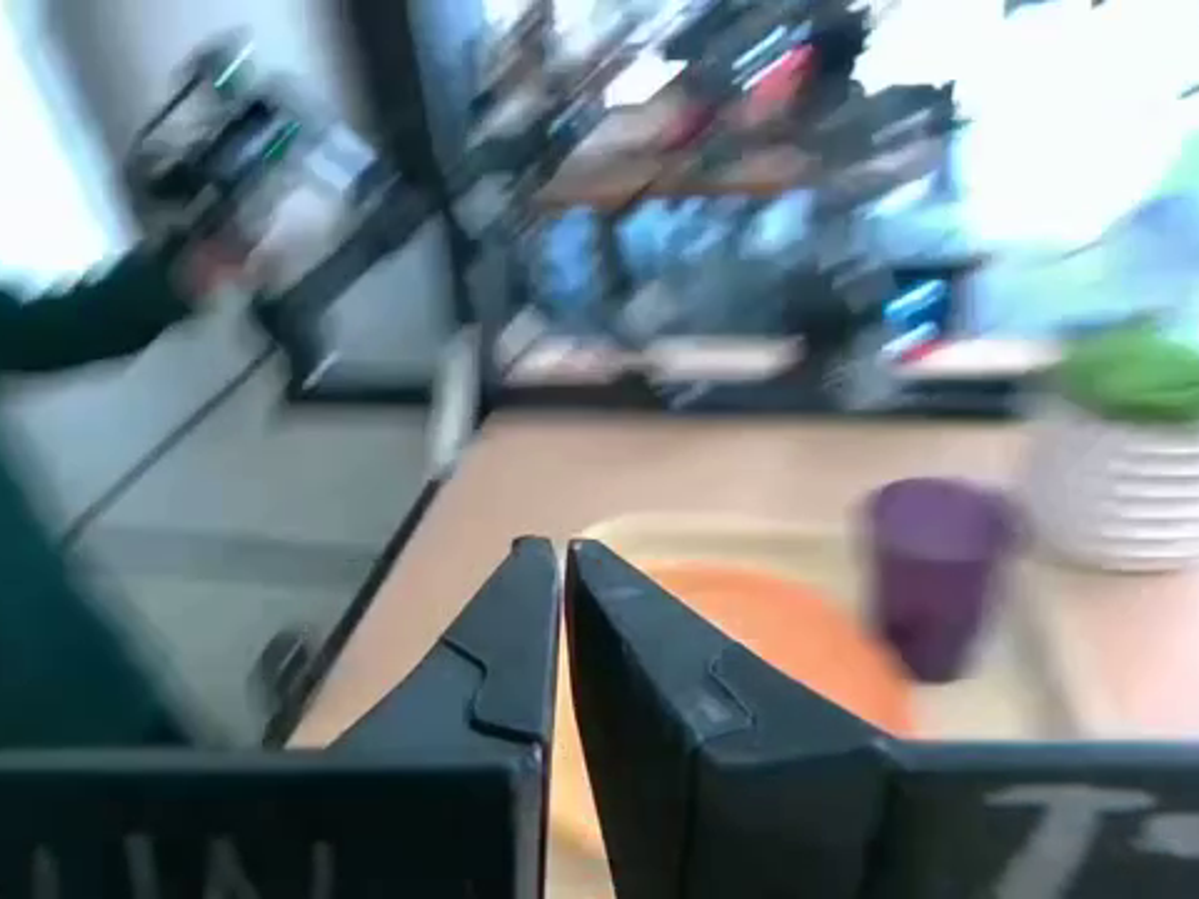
**What does the purple cup measure lengthwise in centimeters? Leave out the unit.**
13.5

**distance camera the purple cup
Measure in centimeters. Leave out the unit.**
54.1

